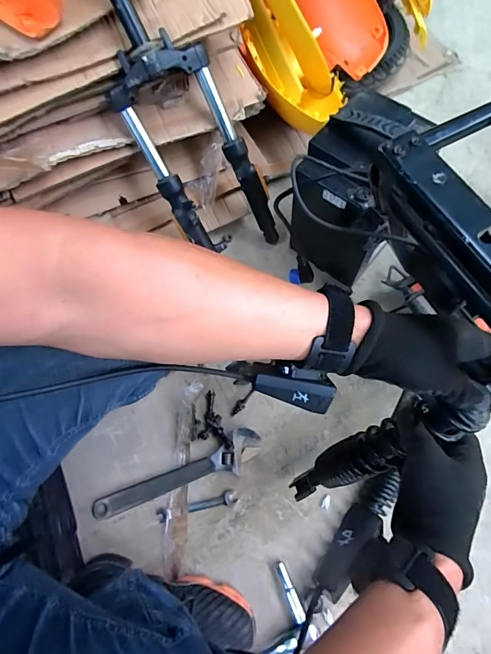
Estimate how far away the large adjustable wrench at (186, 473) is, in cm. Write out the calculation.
Edges: (97, 520), (260, 438)
Actual span parallel to the image plane ≈ 31.0 cm
Span in pixels = √((260 - 97)² + (520 - 438)²) = 182 px
Focal length ≈ 390 px
Distance = focal length · actual span / span in pixels = 390 · 31.0 / 182 = 66.4 cm
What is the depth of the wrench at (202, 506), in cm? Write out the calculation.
Edges: (158, 517), (238, 496)
Actual span parallel to the image plane ≈ 13.8 cm
Span in pixels = √((238 - 158)² + (517 - 496)²) = 83 px
Distance = focal length · actual span / span in pixels = 390 · 13.8 / 83 = 64.8 cm
